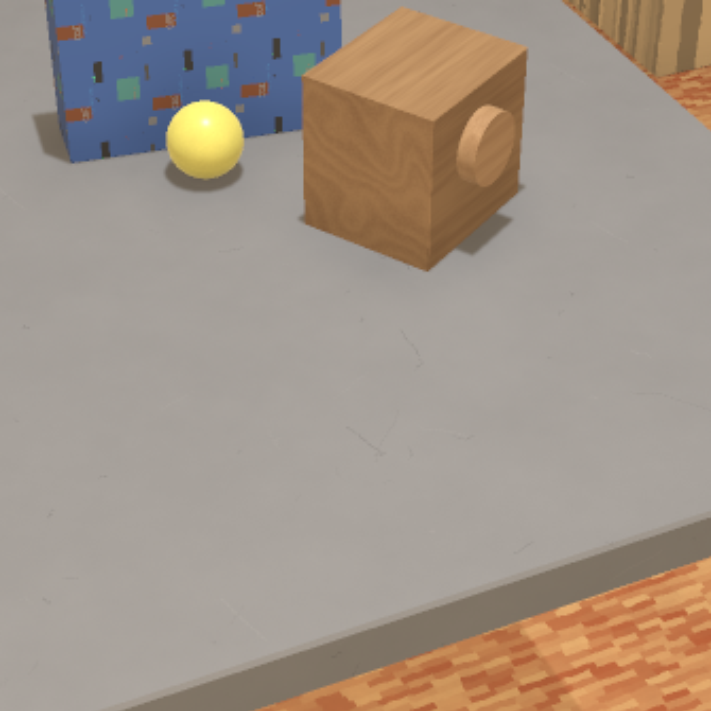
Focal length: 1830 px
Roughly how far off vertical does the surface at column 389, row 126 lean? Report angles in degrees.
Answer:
0°
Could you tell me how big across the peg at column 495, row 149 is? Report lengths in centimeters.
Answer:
4.1 cm
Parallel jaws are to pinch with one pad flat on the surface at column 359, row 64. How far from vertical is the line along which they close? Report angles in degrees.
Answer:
0°
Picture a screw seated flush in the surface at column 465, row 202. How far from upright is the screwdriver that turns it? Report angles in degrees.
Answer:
90°
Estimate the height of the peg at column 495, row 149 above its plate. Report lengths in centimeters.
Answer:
1.1 cm
